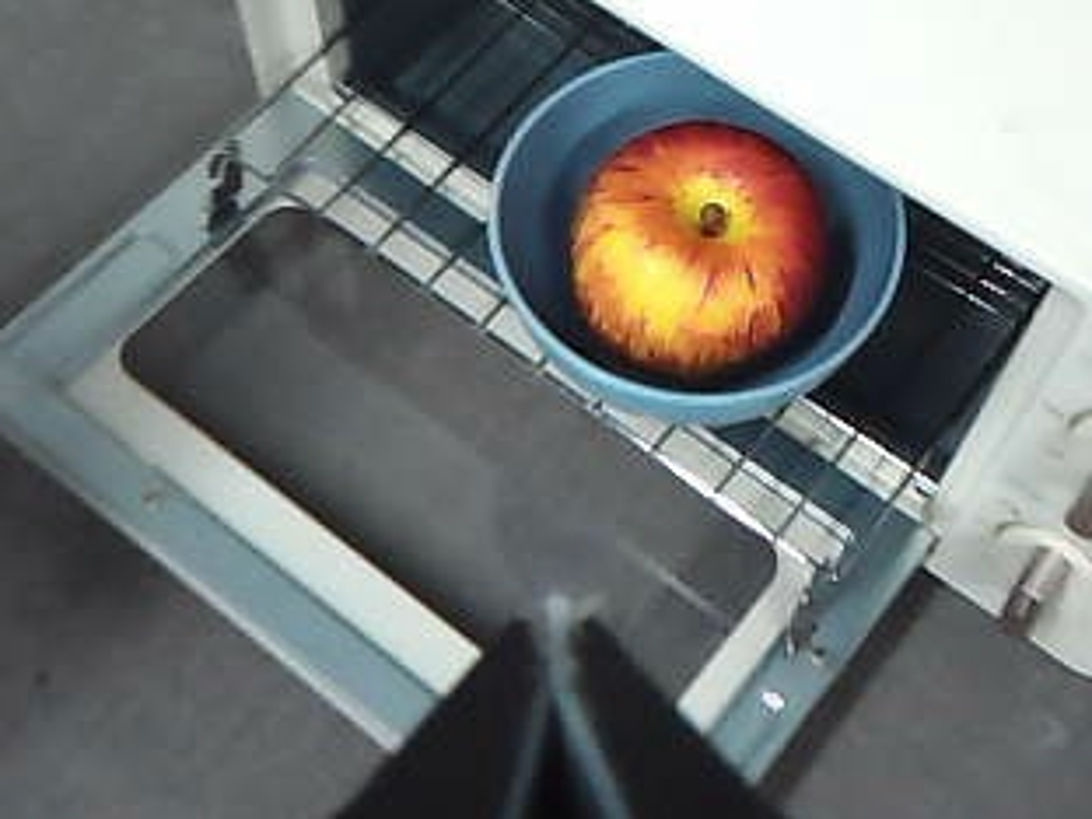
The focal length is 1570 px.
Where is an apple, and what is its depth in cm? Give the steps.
Location: (698, 232)
Edge pixels: (572, 252), (827, 252)
Size in the image = 827 - 572 = 255 px
Physical size ≈ 7.2 cm
Depth = focal length * physical size / size in the image = 1570 * 7.2 / 255 = 44.3 cm
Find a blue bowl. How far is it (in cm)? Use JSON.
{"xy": [645, 92], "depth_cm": 48.1}
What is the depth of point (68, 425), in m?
0.527
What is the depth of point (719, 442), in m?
0.528
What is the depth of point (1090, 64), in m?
0.393
